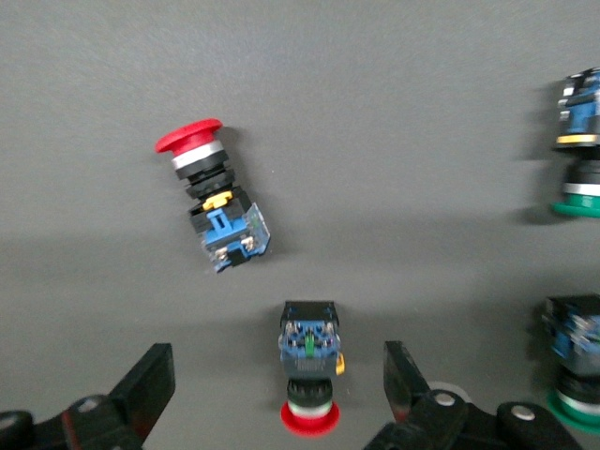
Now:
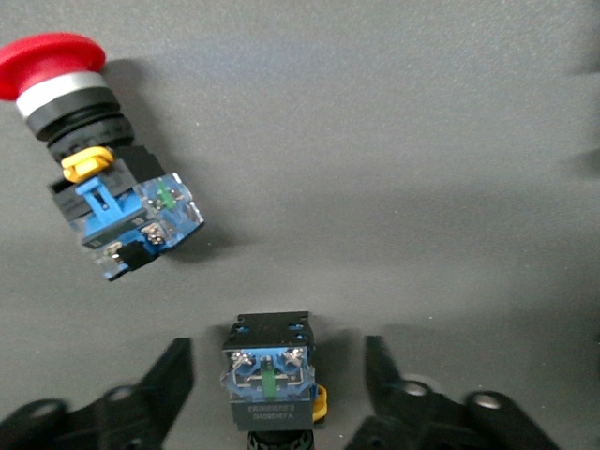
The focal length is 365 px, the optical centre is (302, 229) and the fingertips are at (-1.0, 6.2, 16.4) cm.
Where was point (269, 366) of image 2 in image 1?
[311, 334]
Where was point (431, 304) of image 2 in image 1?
[417, 300]
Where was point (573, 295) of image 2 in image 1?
[511, 300]
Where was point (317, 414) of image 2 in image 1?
[338, 369]
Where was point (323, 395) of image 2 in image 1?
[341, 359]
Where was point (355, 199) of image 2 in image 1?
[372, 227]
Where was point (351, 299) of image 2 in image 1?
[363, 293]
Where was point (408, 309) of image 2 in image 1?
[401, 302]
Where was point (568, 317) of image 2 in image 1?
[507, 314]
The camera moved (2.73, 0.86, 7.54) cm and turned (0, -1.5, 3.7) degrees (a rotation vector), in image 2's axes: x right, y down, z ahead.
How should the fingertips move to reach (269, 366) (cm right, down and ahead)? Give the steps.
Same point in image 1: (311, 334)
Lens distortion: small
Corrected for the turn = (311, 334) rotated by (0, 1.5, -3.7) degrees = (327, 333)
Parallax in x = 327 - 269 = 58 px
Pixels from centre = 327 - 302 = 25 px
Depth = (focal length · move right - pixels from centre · move ahead) / parallax = (365 · 2.73 - 25 · 7.54) / 58 = (996.45 - 188.5) / 58 = 807.95 / 58 = 13.9 cm
Right of the camera = (x - centre x) · depth / focal length = (269 - 302) · 13.9 / 365 = -1.3 cm
Down from the camera = (y - centre y) · depth / focal length = (366 - 229) · 13.9 / 365 = 5.2 cm
From the fingertips = (right, down, depth) - fingertips = (-1.3, 5.2, 13.9) - (-1.0, 6.2, 16.4) = (-0.3, -1.0, -2.5) cm
Is that point where the fingertips would close? maybe
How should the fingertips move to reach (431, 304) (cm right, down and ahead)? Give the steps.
Same point in image 1: (417, 300)
Lens distortion: small
Corrected for the turn = (417, 300) rotated by (0, 1.5, -3.7) degrees = (432, 293)
Parallax in y = 293 - 304 = -11 px
Pixels from centre = 293 - 229 = 64 px
Depth = (focal length · move down - pixels from centre · move ahead) / parallax = (365 · 0.86 - 64 · 7.54) / (-11) = (313.9 - 482.56) / (-11) = -168.66 / (-11) = 15.3 cm
Right of the camera = (x - centre x) · depth / focal length = (431 - 302) · 15.3 / 365 = 5.4 cm
Down from the camera = (y - centre y) · depth / focal length = (304 - 229) · 15.3 / 365 = 3.1 cm
From the fingertips = (right, down, depth) - fingertips = (5.4, 3.1, 15.3) - (-1.0, 6.2, 16.4) = (6.4, -3.1, -1.1) cm
Is that point where the fingertips would close? no
